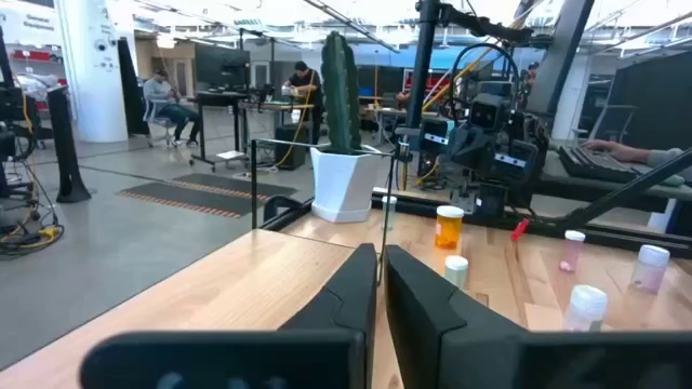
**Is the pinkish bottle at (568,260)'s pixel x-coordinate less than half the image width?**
No.

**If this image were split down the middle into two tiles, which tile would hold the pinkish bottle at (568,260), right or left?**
Right.

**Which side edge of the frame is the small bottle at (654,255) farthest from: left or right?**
Left.

